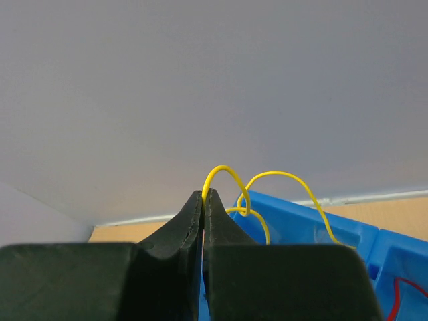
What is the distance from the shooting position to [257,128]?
294mm

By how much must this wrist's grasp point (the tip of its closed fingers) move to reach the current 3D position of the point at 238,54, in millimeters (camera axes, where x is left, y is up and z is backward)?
(-24, 112, -78)

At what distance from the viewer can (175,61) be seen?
0.245m

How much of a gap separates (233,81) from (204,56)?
0.116ft

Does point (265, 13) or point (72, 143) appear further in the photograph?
point (72, 143)

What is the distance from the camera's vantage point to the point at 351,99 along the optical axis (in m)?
0.239

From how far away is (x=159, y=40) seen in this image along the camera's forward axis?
0.231 metres

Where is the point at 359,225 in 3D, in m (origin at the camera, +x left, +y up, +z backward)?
(-0.124, -0.054, -0.225)

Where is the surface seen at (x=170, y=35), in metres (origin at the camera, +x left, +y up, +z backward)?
(0.039, 0.109, -0.225)

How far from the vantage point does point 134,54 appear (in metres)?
0.248

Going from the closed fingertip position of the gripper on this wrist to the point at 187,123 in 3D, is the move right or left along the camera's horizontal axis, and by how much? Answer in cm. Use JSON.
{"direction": "left", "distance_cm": 2.8}

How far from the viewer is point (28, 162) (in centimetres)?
48.9

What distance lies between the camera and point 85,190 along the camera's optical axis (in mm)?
540

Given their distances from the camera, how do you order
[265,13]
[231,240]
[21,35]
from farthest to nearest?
[21,35] → [265,13] → [231,240]

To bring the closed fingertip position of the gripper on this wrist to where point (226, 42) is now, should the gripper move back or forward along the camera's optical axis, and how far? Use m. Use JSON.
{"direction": "forward", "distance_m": 0.070}

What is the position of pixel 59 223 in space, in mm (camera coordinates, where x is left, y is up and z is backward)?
(392, -154, -656)

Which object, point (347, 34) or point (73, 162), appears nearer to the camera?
point (347, 34)

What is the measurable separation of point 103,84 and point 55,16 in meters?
0.075

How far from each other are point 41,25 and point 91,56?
4.8 cm

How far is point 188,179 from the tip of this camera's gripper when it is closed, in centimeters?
27.3

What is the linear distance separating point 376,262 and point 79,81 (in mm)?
335

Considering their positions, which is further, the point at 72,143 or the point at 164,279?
the point at 72,143

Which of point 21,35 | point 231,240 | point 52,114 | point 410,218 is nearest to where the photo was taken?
point 231,240

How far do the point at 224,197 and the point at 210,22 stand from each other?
291mm

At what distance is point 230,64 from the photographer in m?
0.235

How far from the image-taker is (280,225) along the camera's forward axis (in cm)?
32.1

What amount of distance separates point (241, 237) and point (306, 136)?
0.232 meters
